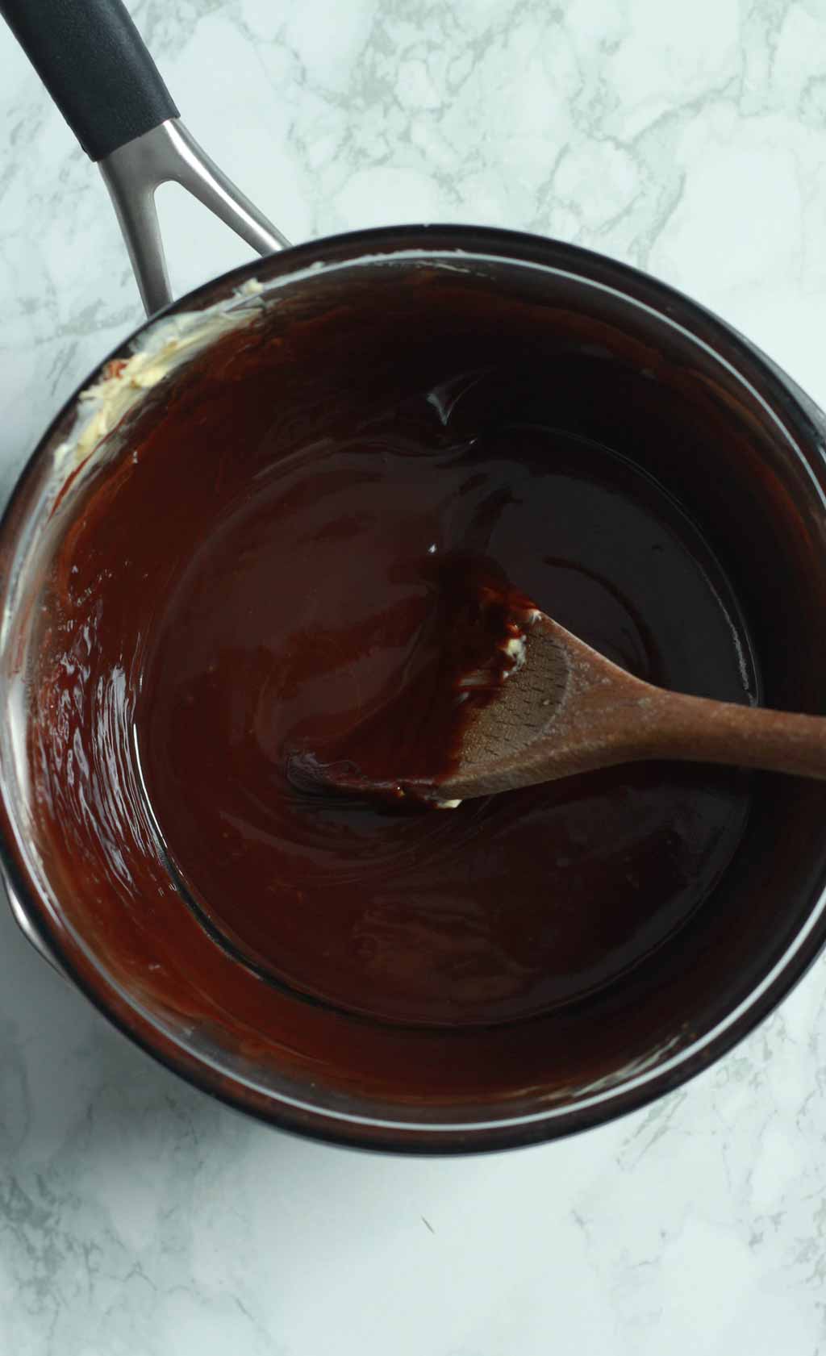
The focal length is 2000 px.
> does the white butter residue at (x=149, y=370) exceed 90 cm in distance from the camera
no
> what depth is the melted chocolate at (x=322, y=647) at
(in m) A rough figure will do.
0.42
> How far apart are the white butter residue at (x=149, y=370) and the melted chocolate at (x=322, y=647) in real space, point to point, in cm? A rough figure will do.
7
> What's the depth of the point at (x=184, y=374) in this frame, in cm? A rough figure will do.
39
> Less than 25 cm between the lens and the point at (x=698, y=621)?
no
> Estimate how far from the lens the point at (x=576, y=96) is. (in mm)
448
